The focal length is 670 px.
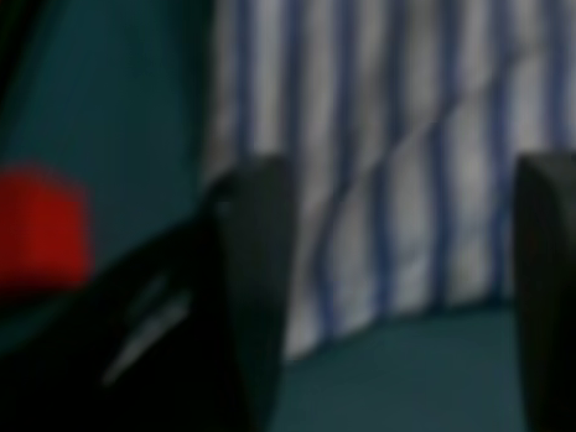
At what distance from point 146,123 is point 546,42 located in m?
0.135

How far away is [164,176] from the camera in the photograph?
23.7 centimetres

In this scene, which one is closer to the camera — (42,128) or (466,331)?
(466,331)

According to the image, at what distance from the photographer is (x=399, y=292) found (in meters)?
0.203

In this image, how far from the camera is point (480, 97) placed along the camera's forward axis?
20.6 centimetres

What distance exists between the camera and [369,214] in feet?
0.675

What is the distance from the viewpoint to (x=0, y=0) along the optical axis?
9.85 inches

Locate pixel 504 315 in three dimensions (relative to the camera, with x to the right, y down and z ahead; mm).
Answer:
(68, 31, 201)

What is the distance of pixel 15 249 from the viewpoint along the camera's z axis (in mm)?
214

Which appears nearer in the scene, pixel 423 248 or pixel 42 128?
pixel 423 248

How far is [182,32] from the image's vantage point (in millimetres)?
246

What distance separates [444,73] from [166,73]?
0.311ft

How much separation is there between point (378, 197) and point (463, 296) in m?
0.040

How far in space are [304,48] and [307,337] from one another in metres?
0.095

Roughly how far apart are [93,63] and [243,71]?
5.6 cm

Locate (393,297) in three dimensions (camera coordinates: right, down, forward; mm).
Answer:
(33, 25, 204)

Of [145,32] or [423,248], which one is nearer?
[423,248]

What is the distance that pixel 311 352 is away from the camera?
21.2 centimetres

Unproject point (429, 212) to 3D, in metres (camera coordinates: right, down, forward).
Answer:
(0.043, -0.001, 0.201)

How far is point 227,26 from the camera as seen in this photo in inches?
9.33

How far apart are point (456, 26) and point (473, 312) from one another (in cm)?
9.3
